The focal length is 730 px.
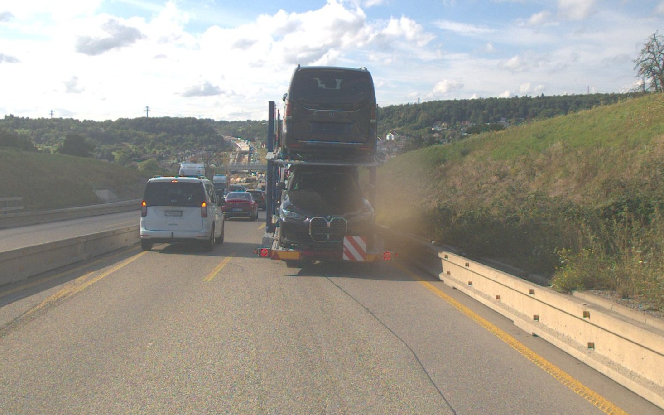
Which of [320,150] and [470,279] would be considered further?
[320,150]

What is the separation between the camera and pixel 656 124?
30193 mm

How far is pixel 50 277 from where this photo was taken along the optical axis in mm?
12462

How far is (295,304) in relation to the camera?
1002 centimetres

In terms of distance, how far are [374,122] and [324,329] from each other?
21.4 ft

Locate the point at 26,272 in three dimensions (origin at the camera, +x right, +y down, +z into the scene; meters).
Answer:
(-5.10, 1.03, 12.08)

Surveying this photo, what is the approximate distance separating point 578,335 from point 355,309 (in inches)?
127

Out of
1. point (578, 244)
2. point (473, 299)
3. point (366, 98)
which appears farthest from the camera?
point (366, 98)

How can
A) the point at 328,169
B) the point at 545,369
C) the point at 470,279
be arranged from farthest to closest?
the point at 328,169 → the point at 470,279 → the point at 545,369

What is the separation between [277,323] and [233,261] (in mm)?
7565

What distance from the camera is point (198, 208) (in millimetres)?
17633

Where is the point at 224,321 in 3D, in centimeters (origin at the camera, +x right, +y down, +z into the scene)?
(-127, 128, 864)

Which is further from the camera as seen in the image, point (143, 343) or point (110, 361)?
point (143, 343)

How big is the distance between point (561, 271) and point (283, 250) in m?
4.84

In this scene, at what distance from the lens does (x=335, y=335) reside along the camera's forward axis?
7.80 metres

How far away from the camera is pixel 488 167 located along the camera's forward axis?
4299cm

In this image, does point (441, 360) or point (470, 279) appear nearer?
point (441, 360)

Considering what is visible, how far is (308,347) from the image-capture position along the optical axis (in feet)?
23.7

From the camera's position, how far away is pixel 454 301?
1039 cm

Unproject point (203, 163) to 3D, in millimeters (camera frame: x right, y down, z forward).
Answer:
(-13275, -4264, 74781)

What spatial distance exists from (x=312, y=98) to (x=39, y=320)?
22.4ft

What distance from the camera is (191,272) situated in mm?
13792

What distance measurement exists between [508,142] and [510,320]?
1642 inches
